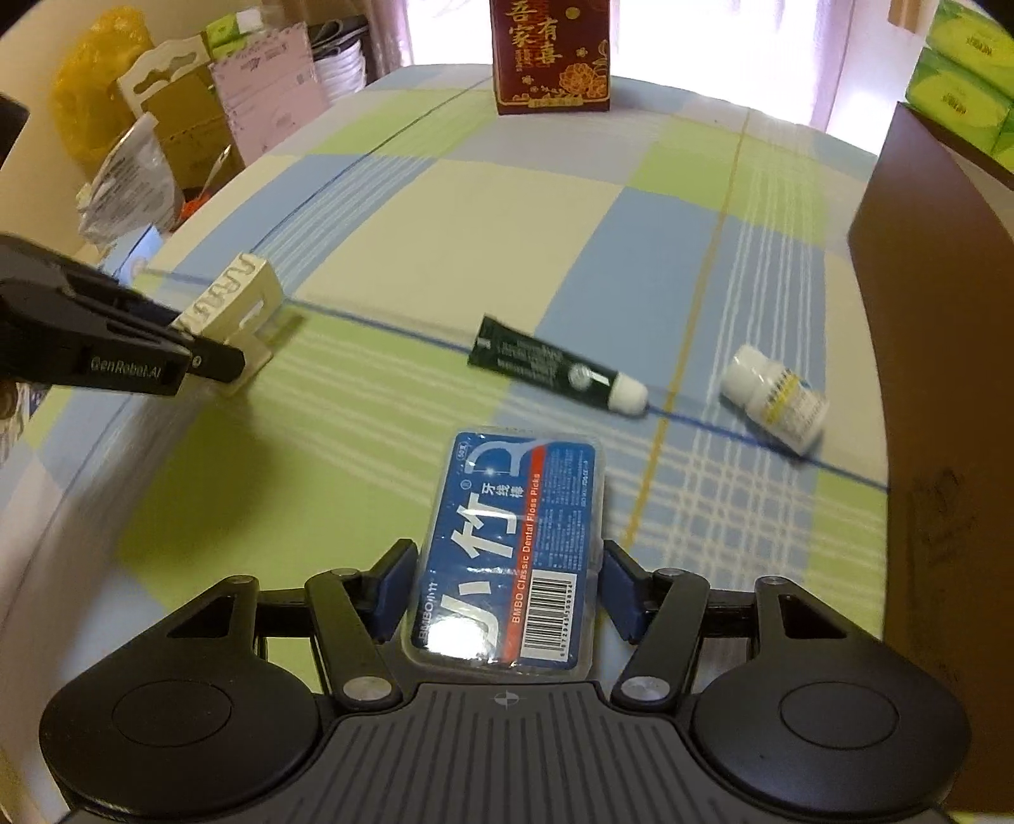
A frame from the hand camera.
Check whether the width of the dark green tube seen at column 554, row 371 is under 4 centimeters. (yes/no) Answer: yes
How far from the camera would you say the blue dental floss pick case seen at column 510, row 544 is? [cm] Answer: about 12.8 centimeters
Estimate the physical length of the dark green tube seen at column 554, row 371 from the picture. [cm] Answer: about 8.4 centimeters
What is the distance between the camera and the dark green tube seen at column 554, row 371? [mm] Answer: about 201 millimeters
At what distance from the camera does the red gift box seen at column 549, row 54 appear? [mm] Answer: about 301 millimeters
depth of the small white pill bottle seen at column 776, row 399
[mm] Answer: about 166 millimeters
